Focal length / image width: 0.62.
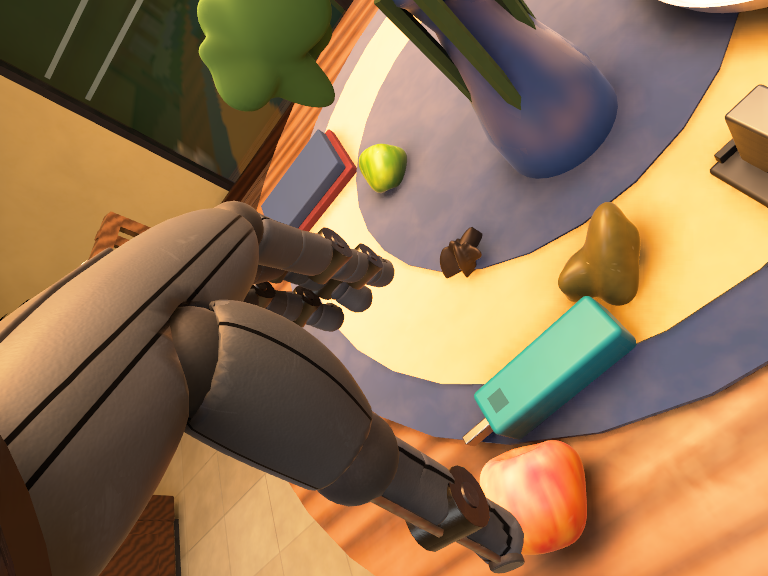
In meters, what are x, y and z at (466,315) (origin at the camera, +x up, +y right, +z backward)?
(-0.033, 0.098, -0.571)

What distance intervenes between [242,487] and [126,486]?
2.250m

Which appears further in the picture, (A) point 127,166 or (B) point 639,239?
(A) point 127,166

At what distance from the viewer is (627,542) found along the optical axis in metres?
0.394

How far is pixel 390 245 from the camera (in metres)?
0.710

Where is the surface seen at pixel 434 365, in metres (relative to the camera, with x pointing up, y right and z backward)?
(-0.093, 0.061, -0.580)

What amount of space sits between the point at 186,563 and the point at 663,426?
2386 mm

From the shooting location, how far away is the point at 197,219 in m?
0.101

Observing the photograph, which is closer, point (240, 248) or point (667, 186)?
point (240, 248)

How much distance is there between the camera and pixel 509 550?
0.113 m

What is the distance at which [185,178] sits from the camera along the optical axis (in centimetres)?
298.7

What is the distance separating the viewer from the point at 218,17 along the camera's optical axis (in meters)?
0.329

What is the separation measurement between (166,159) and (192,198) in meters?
0.296

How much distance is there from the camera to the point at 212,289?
0.088 m

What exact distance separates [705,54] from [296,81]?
398 mm

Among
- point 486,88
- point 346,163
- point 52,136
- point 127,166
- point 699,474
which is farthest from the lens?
point 127,166

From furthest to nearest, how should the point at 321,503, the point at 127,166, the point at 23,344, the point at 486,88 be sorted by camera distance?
the point at 127,166 → the point at 321,503 → the point at 486,88 → the point at 23,344

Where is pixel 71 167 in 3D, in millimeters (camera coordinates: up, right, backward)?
(681, -1766, -2722)

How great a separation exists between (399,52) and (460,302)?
54.3 centimetres

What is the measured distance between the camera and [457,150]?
2.218ft

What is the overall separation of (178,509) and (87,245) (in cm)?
174.5

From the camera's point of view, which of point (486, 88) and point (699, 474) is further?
point (486, 88)

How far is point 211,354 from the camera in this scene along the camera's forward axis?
0.252ft
